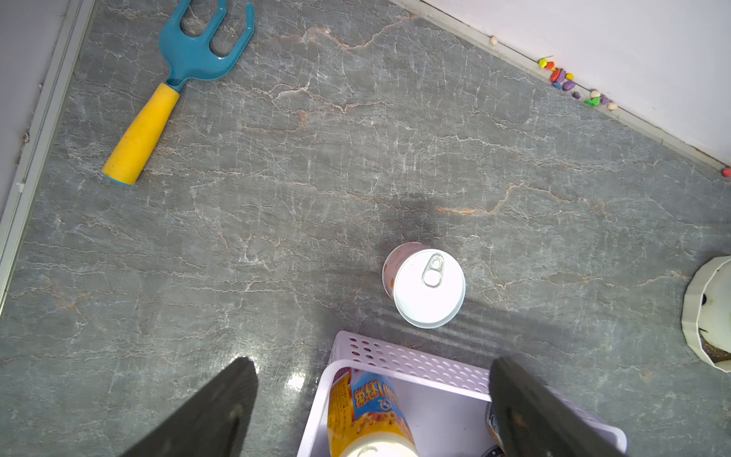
Please compute the straight-line distance between point x=75, y=220 and the yellow handle located at x=145, y=133.
1: 11.5 centimeters
2: 16.3 centimeters
1: 11.5 centimeters
Are the camera and point x=75, y=220 separated by more than 13 centimeters?
1: Yes
2: No
1: Yes
Is the yellow handle located at x=145, y=133 less than 60 centimeters away from where the picture was taken?
1: Yes
2: No
1: Yes
What's the depth to point x=524, y=182?
1: 22.1 centimeters
2: 33.4 centimeters
2: 33.4 centimeters
